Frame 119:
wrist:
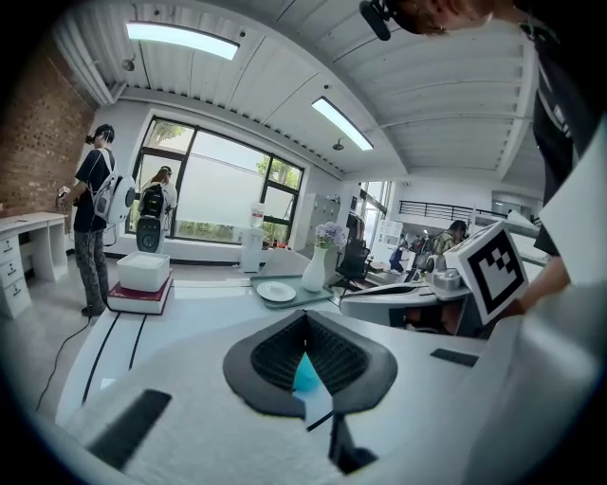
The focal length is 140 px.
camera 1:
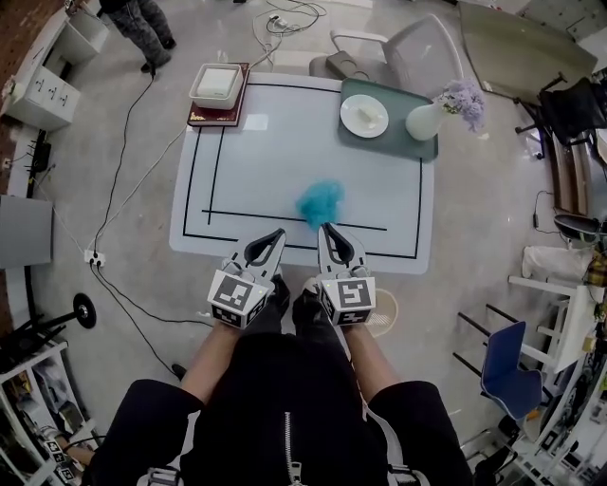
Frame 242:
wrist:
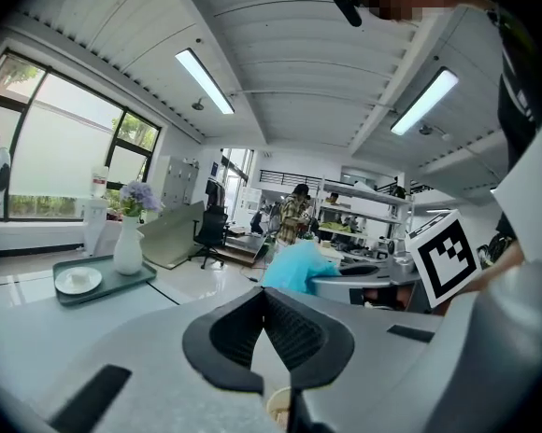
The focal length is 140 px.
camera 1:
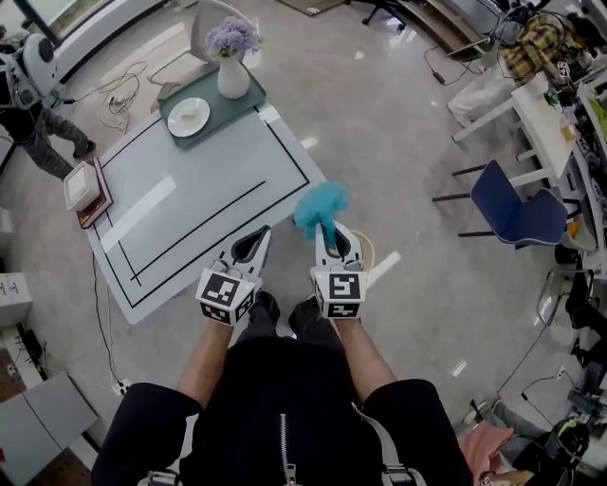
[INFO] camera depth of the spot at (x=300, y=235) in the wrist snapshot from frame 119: 3.4 meters
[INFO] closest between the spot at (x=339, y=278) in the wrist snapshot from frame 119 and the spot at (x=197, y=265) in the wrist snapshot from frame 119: the spot at (x=197, y=265) in the wrist snapshot from frame 119
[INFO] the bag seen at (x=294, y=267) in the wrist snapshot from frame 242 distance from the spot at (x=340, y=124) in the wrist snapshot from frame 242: 2.9 meters
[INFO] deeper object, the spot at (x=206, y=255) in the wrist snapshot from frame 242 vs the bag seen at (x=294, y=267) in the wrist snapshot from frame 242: the spot at (x=206, y=255) in the wrist snapshot from frame 242
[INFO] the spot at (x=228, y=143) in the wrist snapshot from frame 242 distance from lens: 3.4 meters
